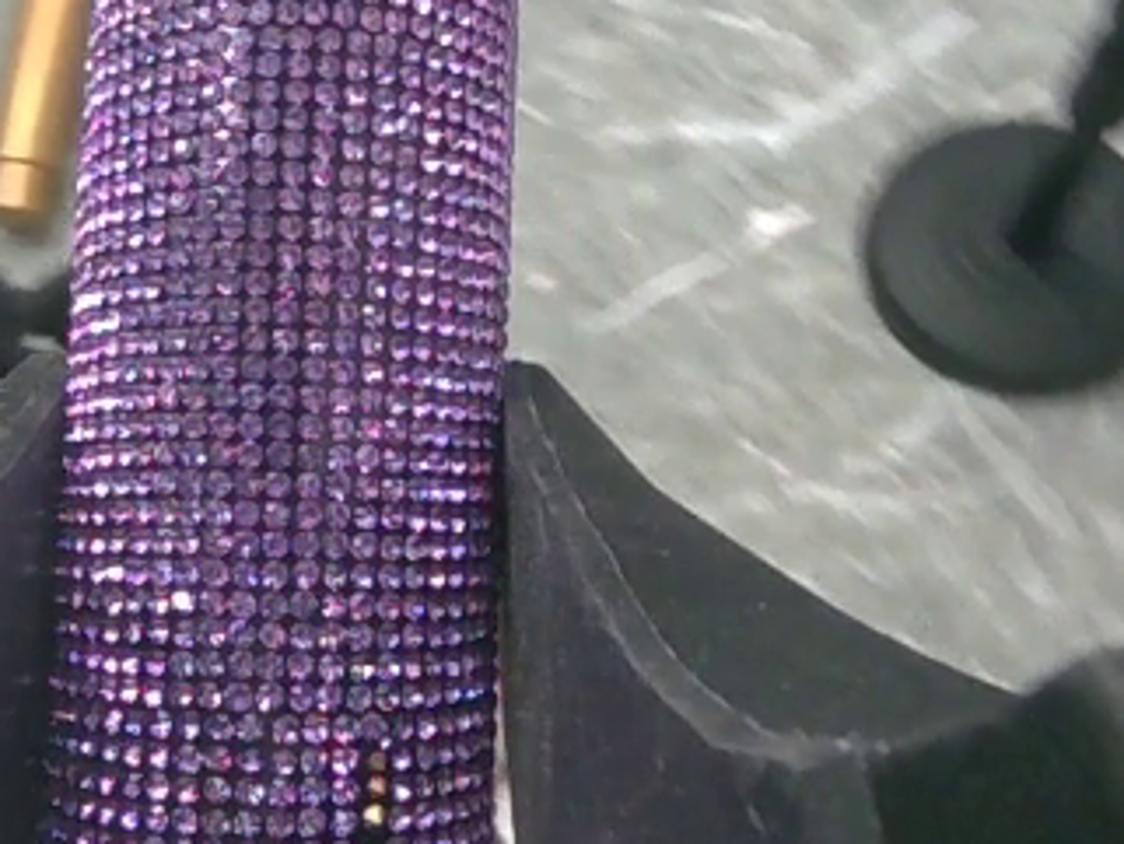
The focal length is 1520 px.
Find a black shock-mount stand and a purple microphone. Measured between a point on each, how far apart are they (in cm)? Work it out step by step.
Black shock-mount stand: pixel (1020, 243), depth ≈ 53.8 cm
Purple microphone: pixel (278, 523), depth ≈ 11.7 cm
Gap across the image ≈ 24.6 cm
Depth gap = 53.8 - 11.7 = 42.1 cm
Distance = √(gap across the image² + depth gap²) = √(24.6² + 42.1²) = 48.8 cm
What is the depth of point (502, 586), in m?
0.124
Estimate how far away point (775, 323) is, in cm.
56.0
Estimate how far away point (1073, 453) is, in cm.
52.1
